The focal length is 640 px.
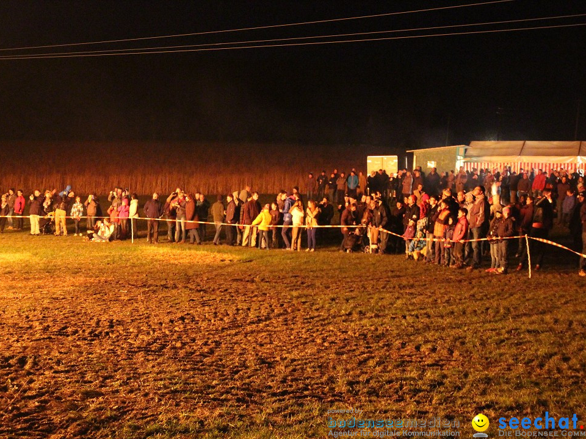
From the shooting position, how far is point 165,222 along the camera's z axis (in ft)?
83.0

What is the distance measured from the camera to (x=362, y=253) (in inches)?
742

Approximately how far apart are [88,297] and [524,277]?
380 inches

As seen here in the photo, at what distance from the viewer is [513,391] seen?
7346 millimetres

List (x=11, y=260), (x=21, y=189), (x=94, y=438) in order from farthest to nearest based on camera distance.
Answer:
(x=21, y=189) → (x=11, y=260) → (x=94, y=438)

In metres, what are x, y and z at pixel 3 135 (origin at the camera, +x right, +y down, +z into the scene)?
(-25.82, -7.48, 56.26)

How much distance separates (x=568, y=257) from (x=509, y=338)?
29.8 ft

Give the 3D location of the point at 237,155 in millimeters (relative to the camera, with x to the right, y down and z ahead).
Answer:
(-3820, -4363, 43387)

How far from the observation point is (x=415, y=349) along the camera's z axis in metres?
9.17

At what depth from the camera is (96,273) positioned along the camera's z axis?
1570 cm

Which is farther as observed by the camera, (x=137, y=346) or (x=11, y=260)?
(x=11, y=260)

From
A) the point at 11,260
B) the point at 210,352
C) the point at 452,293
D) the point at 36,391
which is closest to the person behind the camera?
the point at 36,391

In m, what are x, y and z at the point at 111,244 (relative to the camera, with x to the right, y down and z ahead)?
(-6.07, 0.83, 21.13)

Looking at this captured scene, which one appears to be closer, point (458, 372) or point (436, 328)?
point (458, 372)

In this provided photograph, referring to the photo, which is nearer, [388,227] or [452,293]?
[452,293]

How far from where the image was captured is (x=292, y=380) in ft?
25.7

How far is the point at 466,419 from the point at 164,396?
3.33m

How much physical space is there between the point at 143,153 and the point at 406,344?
3525 centimetres

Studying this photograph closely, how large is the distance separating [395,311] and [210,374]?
14.7 ft

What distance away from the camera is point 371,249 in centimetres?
1880

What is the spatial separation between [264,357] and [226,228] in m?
13.1

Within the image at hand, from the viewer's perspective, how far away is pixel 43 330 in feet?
33.1

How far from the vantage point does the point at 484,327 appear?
33.8ft
